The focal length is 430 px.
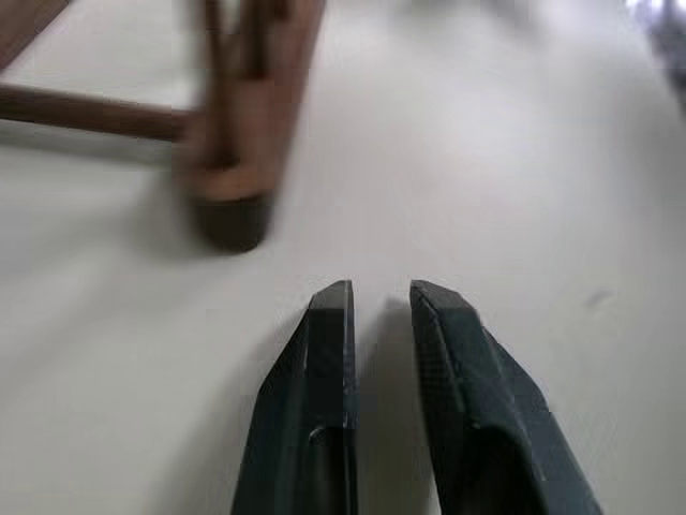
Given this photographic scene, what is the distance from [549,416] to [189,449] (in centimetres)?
6.8

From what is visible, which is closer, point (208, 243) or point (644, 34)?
point (208, 243)

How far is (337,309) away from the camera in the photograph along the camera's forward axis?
0.079 meters

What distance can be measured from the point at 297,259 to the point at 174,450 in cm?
5.3

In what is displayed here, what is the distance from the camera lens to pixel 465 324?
0.074m

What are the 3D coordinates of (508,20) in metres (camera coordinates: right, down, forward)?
(0.090, -0.130, 0.227)

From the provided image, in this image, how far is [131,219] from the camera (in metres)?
0.113

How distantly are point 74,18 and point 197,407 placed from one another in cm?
16.7

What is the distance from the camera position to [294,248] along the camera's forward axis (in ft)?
0.381

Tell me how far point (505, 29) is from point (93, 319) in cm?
23.3

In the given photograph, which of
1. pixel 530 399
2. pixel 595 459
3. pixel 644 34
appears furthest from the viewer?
pixel 644 34

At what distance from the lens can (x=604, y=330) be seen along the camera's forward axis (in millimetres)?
116

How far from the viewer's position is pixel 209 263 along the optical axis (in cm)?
11.0

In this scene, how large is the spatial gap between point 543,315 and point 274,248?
0.076 m

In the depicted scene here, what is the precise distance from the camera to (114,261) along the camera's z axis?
10.6 centimetres

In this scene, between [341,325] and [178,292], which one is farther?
[178,292]

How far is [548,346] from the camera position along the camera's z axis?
0.363 feet

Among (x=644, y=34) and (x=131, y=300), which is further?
(x=644, y=34)

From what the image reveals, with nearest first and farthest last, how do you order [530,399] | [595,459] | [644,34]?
[530,399] < [595,459] < [644,34]

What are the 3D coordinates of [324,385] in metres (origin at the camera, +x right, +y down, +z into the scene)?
(-0.003, 0.019, 0.064)

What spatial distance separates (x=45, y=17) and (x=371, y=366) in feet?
0.578

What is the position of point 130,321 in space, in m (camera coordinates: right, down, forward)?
(-0.050, 0.015, 0.099)

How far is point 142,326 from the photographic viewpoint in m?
0.098
